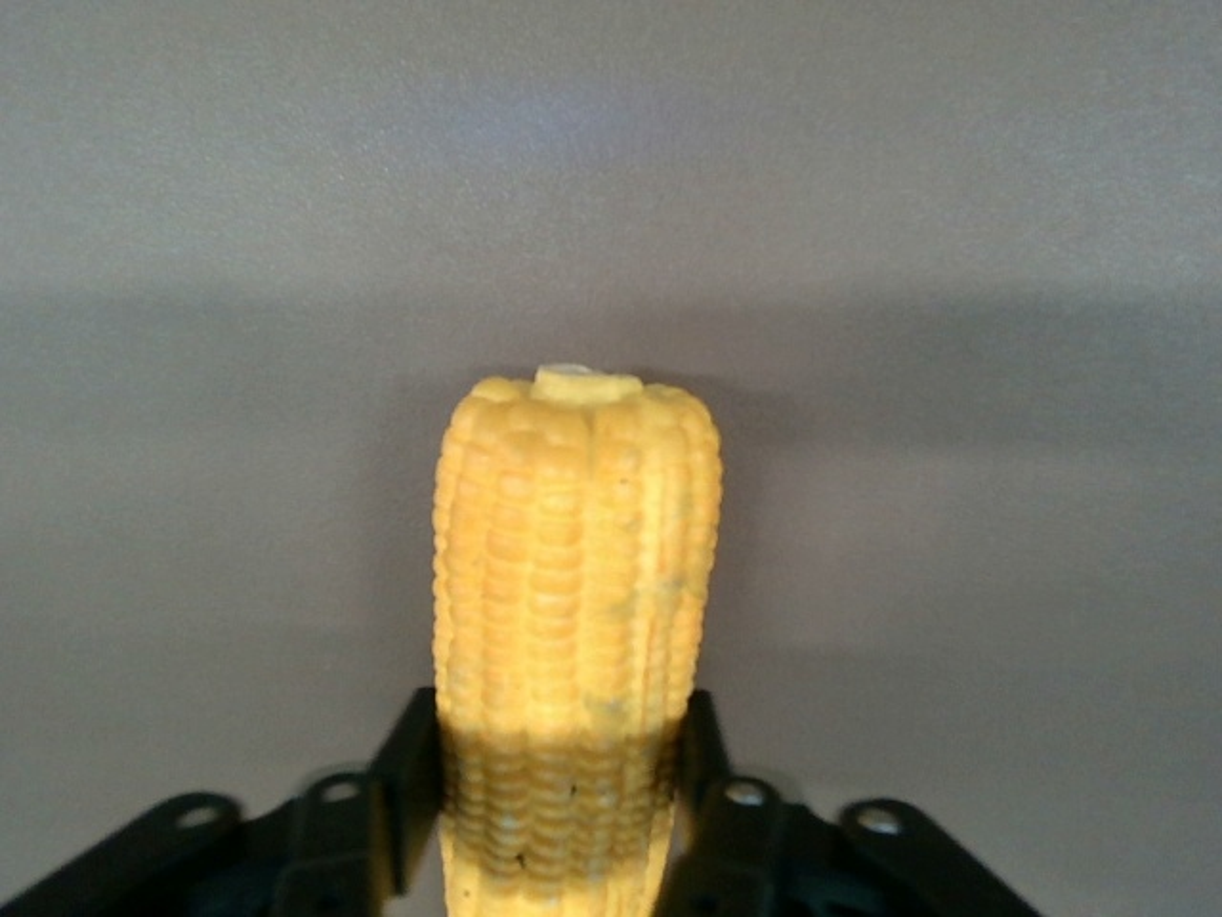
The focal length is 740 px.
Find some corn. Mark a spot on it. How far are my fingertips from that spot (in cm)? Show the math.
Where the fingertips would meet: at (567, 730), depth ≈ 16.4 cm
Corn: at (579, 476), depth ≈ 11.6 cm
Ahead = object depth − fingertip depth = 11.6 − 16.4 = -4.8 cm
Right of the fingertips ≈ 0.5 cm
Down from the fingertips ≈ -5.7 cm
Total distance = √(ahead² + right² + down²) = √((-4.8)² + 0.5² + (-5.7)²) = 7.5 cm
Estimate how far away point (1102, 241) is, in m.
0.137
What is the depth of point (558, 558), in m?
0.118
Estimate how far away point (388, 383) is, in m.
0.154
